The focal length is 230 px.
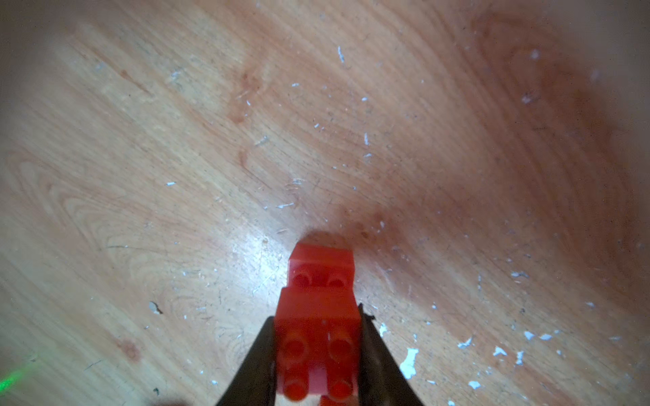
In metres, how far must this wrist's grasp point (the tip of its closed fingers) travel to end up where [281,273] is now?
0.041

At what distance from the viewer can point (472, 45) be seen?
0.340ft

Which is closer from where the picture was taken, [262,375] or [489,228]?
[262,375]

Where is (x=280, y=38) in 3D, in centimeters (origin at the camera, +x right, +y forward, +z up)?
(-1.9, 11.1, 7.3)

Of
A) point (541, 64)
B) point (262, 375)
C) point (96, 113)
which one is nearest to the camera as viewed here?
point (262, 375)

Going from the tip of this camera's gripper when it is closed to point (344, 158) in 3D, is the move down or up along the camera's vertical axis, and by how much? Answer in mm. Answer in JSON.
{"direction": "up", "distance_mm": 70}

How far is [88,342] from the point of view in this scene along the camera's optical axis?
0.150 metres

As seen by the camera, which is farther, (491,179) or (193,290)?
(193,290)

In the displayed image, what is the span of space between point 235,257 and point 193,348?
0.065 m

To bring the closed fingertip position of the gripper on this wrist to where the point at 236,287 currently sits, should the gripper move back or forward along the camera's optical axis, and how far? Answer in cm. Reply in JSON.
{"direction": "forward", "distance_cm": 3.8}

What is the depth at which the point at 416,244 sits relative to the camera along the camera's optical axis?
0.119 m

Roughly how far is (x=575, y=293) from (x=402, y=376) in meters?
0.116

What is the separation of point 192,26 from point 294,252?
117mm

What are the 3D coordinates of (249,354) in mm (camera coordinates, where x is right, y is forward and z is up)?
(-23, 74, -47)

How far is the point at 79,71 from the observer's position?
0.406 feet

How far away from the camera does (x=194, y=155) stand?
0.124 metres

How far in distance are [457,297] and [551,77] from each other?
10.6 centimetres

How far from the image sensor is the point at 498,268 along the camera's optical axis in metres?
0.116

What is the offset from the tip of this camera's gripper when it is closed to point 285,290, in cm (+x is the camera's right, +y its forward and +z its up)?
(-1.5, 0.3, 1.4)

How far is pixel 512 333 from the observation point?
4.75 inches

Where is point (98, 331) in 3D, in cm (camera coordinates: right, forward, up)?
(-14.3, 14.8, -8.0)

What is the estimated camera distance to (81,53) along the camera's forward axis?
12.2 centimetres

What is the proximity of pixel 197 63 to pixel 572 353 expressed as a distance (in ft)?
0.787

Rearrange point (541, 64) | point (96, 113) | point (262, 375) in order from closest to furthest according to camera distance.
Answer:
1. point (262, 375)
2. point (541, 64)
3. point (96, 113)

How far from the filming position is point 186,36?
115 millimetres

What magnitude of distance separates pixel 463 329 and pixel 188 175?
0.169m

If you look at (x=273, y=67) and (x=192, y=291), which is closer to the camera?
(x=273, y=67)
